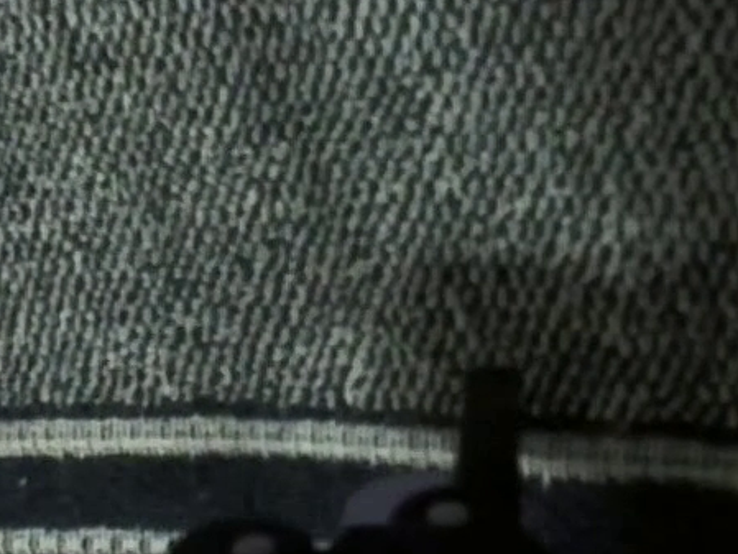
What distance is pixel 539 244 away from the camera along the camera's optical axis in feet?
0.571

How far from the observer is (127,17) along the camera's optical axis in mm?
208

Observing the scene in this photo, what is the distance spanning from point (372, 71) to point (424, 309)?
1.48 inches

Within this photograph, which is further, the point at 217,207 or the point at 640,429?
the point at 217,207

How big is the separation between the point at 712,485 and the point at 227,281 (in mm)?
86

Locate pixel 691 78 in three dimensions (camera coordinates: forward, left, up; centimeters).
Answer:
(16.0, -4.4, 2.7)

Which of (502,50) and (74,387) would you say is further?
(74,387)

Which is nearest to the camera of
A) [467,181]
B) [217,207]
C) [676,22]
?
[676,22]

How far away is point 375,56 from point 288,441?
2.47 inches

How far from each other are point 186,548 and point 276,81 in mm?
99

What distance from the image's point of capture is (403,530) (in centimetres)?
12.0

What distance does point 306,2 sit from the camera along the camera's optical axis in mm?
191

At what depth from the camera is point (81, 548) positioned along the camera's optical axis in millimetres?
219

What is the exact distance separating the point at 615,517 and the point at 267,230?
0.239 feet

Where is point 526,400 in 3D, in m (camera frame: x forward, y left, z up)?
(0.177, -0.023, -0.018)

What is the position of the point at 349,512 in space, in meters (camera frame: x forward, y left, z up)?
(0.179, 0.003, -0.035)

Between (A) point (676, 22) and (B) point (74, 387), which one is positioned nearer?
(A) point (676, 22)

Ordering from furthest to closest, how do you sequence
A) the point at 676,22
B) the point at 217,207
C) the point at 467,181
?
the point at 217,207
the point at 467,181
the point at 676,22

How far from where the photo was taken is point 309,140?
19.5 centimetres

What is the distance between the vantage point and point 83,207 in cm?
21.6

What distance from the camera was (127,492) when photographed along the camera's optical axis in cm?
21.4

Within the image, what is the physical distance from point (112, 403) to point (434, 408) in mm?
61

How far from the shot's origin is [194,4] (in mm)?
202
